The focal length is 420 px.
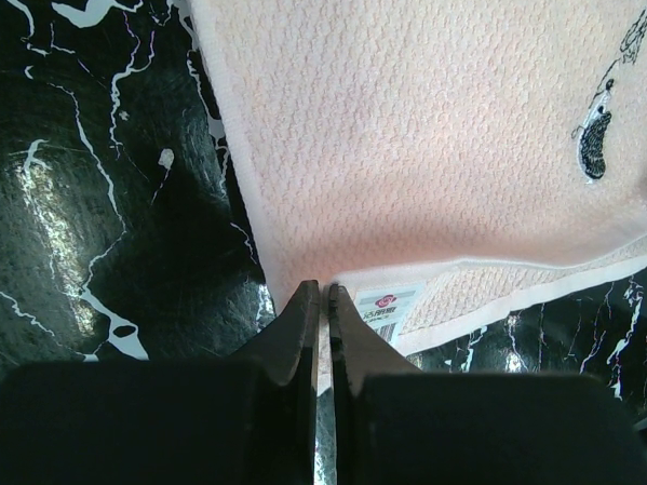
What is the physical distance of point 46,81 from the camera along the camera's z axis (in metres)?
0.127

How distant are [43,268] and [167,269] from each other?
0.128ft

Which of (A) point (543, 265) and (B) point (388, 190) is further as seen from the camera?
(A) point (543, 265)

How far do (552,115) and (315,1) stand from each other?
0.125m

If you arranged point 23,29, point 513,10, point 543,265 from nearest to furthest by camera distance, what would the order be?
point 23,29
point 513,10
point 543,265

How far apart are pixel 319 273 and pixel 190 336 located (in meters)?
0.056

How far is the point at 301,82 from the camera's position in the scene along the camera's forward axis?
150mm

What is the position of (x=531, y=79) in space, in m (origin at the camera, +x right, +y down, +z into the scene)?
(0.093, -0.073, 0.185)

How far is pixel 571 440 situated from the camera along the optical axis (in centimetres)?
3.0

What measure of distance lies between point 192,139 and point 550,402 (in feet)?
0.459

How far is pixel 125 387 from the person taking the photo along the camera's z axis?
0.107 feet

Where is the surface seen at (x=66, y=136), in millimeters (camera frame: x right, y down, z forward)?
(-81, -33, 133)

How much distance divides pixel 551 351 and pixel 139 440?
0.909 ft

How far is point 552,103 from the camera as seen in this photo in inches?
7.63

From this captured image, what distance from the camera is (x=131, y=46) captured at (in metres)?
0.133

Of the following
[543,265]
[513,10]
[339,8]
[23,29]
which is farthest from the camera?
[543,265]

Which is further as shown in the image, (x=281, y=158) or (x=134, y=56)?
(x=281, y=158)

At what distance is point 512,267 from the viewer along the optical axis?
0.211 meters

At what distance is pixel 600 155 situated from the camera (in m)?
0.214

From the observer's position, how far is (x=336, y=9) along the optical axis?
0.146 metres

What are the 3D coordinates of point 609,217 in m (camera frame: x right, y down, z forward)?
(0.159, -0.014, 0.229)

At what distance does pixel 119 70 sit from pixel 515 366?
0.813 feet

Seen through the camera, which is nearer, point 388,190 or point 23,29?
point 23,29
